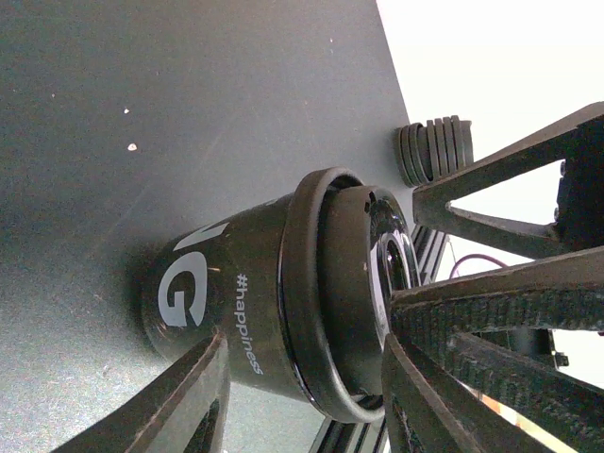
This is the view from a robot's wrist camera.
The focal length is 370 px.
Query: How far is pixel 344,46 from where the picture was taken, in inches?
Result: Roughly 16.3 inches.
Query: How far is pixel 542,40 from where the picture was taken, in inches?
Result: Roughly 20.0 inches.
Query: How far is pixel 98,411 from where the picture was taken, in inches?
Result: Roughly 5.7 inches.
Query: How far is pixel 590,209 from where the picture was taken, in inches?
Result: Roughly 5.5 inches.
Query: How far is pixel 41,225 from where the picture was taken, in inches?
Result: Roughly 5.4 inches.
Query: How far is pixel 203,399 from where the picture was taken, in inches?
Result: Roughly 2.9 inches.
